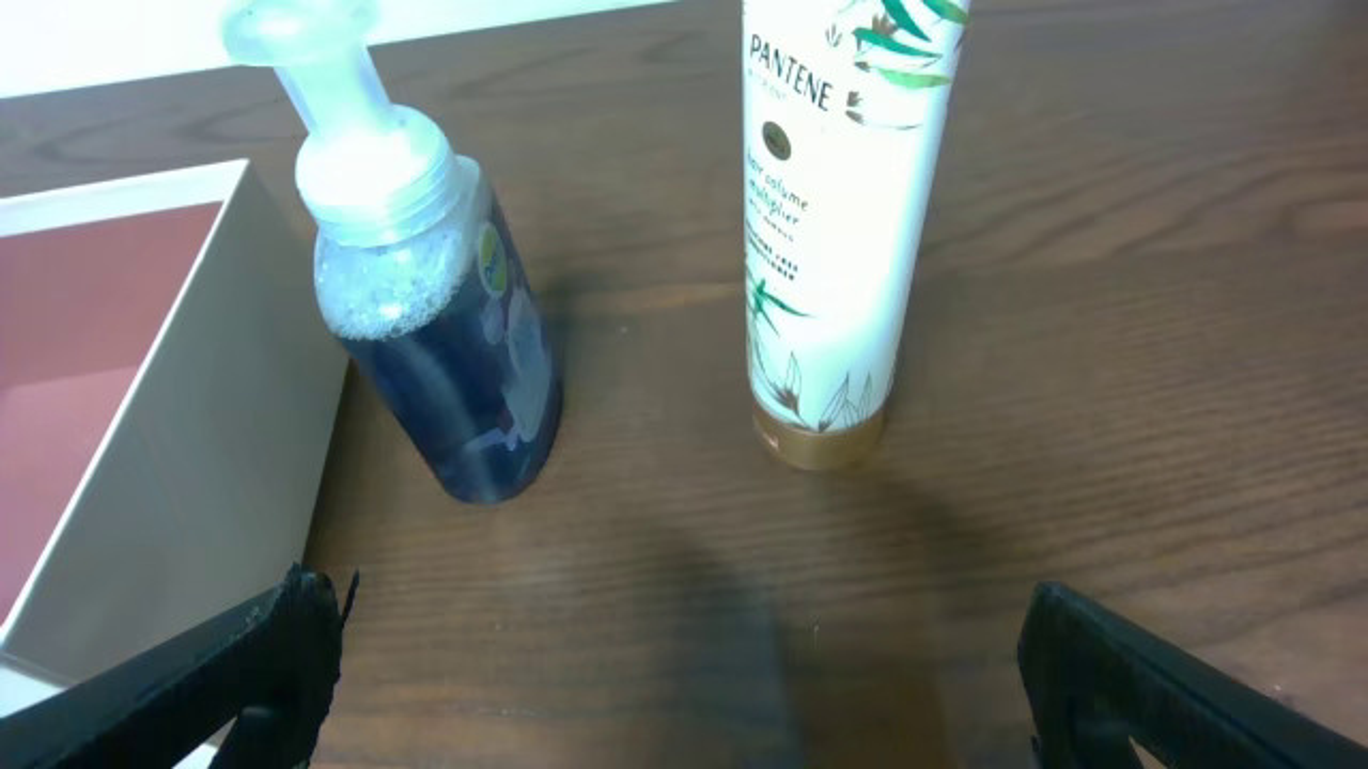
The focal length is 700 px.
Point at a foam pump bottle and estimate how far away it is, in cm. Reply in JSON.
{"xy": [420, 278], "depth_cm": 18.9}
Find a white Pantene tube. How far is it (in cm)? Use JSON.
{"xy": [847, 65], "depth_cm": 13.8}
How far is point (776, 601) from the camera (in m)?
0.22
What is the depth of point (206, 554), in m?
0.20
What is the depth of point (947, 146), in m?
0.37
